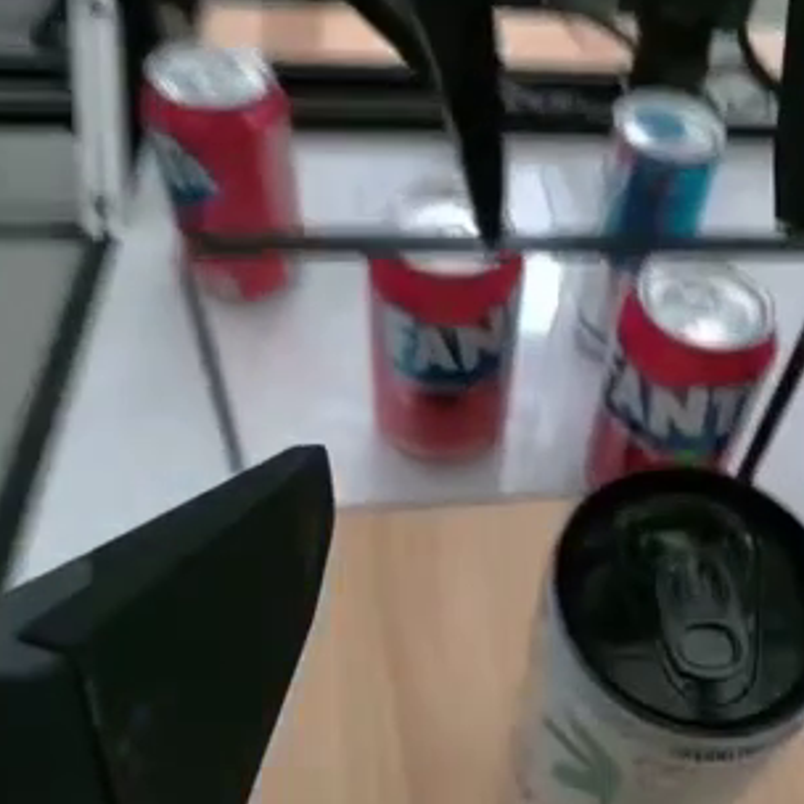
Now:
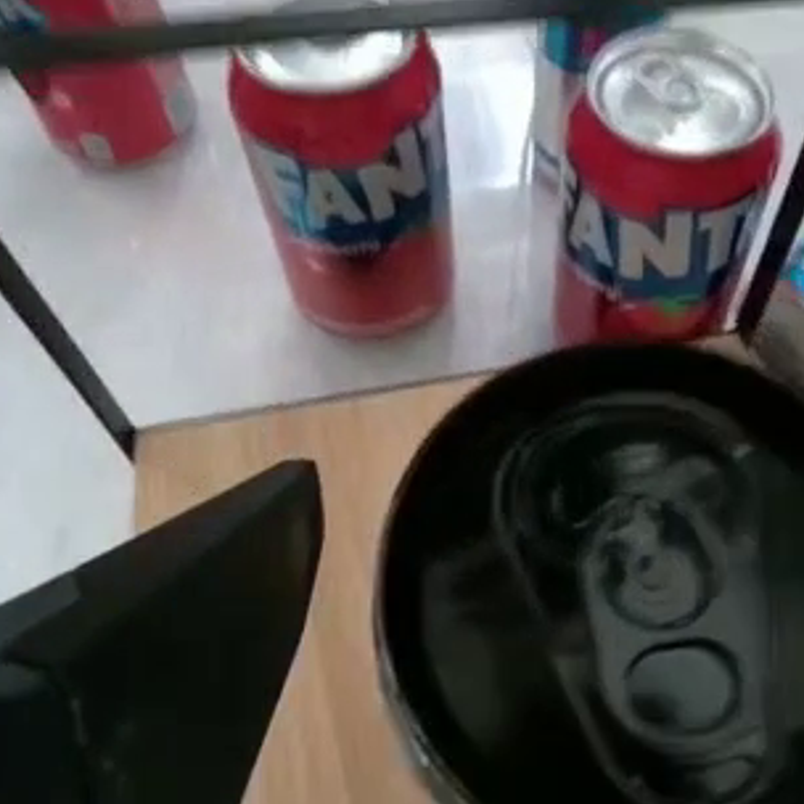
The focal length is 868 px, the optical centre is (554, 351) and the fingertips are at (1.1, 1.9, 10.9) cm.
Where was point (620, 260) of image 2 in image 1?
[650, 419]
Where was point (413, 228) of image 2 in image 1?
[485, 378]
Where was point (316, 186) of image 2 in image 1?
[424, 340]
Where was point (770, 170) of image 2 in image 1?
[768, 366]
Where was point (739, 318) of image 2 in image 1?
[736, 475]
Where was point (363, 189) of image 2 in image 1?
[459, 345]
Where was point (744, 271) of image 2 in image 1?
[742, 438]
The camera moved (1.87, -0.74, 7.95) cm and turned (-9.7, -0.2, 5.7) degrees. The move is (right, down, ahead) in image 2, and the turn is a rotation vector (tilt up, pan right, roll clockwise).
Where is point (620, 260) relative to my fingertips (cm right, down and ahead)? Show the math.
In image 1: (650, 419)
Lens distortion: small
Without the rotation = (650, 419) rotated by (9.7, 0.2, -5.7) degrees = (652, 262)
Shift in x = 652 − 620 = 32 px
Pixels from centre = 652 − 554 = 98 px
Depth = (focal length × move right − pixels from centre × move ahead) ÷ shift = (868 × 1.87 − 98 × 7.95) ÷ 32 = (1623.16 − 779.1) ÷ 32 = 844.06 ÷ 32 = 26.4 cm
Right of the camera = (x − centre x) × depth ÷ focal length = (620 − 554) × 26.4 ÷ 868 = 2.0 cm
Down from the camera = (y − centre y) × depth ÷ focal length = (260 − 351) × 26.4 ÷ 868 = -2.8 cm
Offset = (right, down, depth) − fingertips = (2.0, -2.8, 26.4) − (1.1, 1.9, 10.9) = (0.9, -4.7, 15.5) cm
Between the fingers? no
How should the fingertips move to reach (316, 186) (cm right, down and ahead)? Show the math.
In image 1: (424, 340)
Lens distortion: small
Without the rotation = (424, 340) rotated by (9.7, 0.2, -5.7) degrees = (417, 205)
Shift in x = 417 − 316 = 101 px
Pixels from centre = 417 − 554 = -137 px
Depth = (focal length × move right − pixels from centre × move ahead) ÷ shift = (868 × 1.87 − (-137) × 7.95) ÷ 101 = (1623.16 − (-1089.15)) ÷ 101 = 2712.31 ÷ 101 = 26.9 cm
Right of the camera = (x − centre x) × depth ÷ focal length = (316 − 554) × 26.9 ÷ 868 = -7.4 cm
Down from the camera = (y − centre y) × depth ÷ focal length = (186 − 351) × 26.9 ÷ 868 = -5.1 cm
Offset = (right, down, depth) − fingertips = (-7.4, -5.1, 26.9) − (1.1, 1.9, 10.9) = (-8.5, -7.0, 16.0) cm
Between the fingers? no
